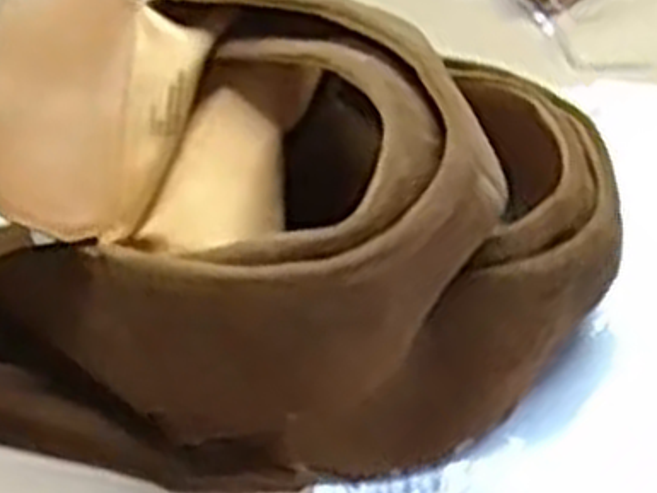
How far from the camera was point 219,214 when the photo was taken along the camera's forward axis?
486 millimetres

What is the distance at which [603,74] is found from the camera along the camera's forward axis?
614 millimetres

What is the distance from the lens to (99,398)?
1.646 ft

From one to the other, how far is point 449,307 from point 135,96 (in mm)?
137

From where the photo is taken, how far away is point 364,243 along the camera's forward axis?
0.41 metres

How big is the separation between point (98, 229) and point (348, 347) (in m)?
0.10

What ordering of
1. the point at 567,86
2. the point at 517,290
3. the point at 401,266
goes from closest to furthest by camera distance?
the point at 401,266
the point at 517,290
the point at 567,86

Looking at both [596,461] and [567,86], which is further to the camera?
[567,86]

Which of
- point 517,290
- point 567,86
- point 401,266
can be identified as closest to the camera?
point 401,266

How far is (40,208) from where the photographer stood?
1.545 feet

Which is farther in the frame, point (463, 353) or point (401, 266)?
point (463, 353)

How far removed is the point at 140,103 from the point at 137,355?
0.09m

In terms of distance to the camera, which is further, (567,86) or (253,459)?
(567,86)

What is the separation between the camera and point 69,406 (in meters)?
0.51

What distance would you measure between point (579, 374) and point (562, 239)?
0.07 metres

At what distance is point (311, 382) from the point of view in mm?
459

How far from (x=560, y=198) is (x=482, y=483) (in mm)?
111

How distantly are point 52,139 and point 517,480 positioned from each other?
8.28 inches

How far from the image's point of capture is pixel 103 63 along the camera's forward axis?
485 mm

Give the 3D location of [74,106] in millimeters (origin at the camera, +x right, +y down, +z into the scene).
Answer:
(-90, -50, 478)

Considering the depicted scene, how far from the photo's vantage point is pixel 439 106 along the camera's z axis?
1.377ft

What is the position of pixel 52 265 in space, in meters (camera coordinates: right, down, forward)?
(-0.098, 0.006, 0.483)

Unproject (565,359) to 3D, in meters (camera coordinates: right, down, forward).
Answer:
(0.094, 0.045, 0.524)
